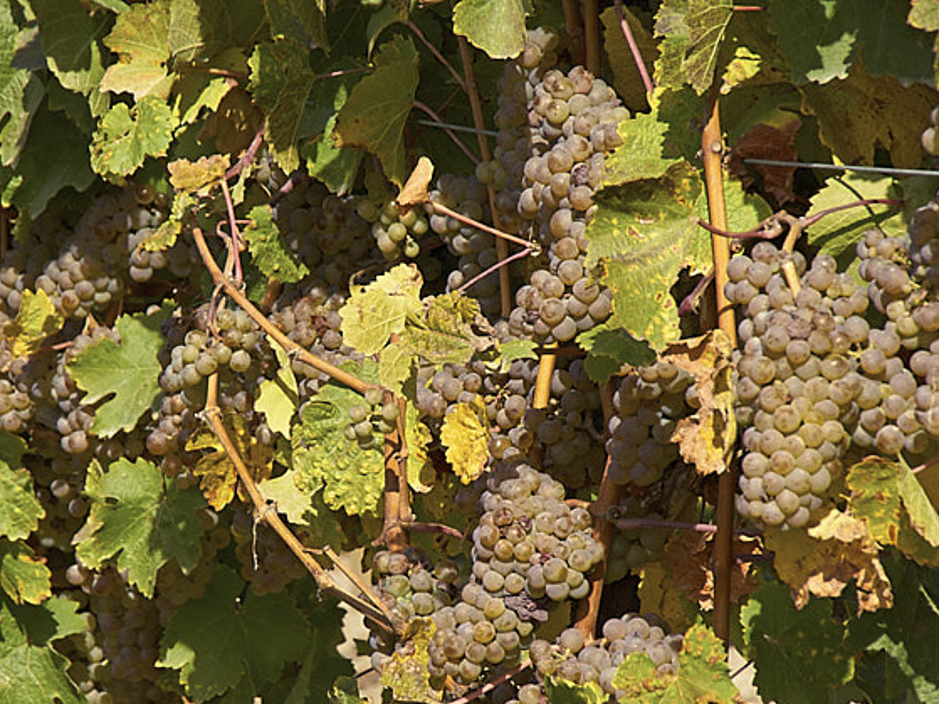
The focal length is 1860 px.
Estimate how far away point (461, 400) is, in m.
1.19
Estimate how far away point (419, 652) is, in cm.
115.6
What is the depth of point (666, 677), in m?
1.04
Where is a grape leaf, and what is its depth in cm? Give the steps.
Pixel: (655, 246)
Edges: (619, 323), (696, 172)
Span in pixels = sqrt((696 - 619)^2 + (323 - 172)^2) = 169 px
Physical span ≈ 9.4 cm
Distance = focal length * physical span / span in pixels = 1860 * 9.4 / 169 = 103.5 cm
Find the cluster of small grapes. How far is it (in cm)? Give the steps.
Pixel: (793, 383)
Edges: (790, 525), (797, 259)
Span in pixels = sqrt((797 - 790)^2 + (525 - 259)^2) = 266 px
Physical span ≈ 13.8 cm
Distance = focal length * physical span / span in pixels = 1860 * 13.8 / 266 = 96.5 cm
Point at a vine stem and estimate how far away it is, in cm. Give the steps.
Pixel: (728, 328)
Edges: (713, 96), (728, 635)
Span in pixels = sqrt((728 - 713)^2 + (635 - 96)^2) = 539 px
Physical span ≈ 30.2 cm
Distance = focal length * physical span / span in pixels = 1860 * 30.2 / 539 = 104.2 cm
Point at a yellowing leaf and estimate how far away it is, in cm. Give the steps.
Pixel: (713, 402)
Edges: (706, 335), (708, 474)
Span in pixels = sqrt((708 - 706)^2 + (474 - 335)^2) = 139 px
Physical span ≈ 7.5 cm
Distance = focal length * physical span / span in pixels = 1860 * 7.5 / 139 = 100.4 cm
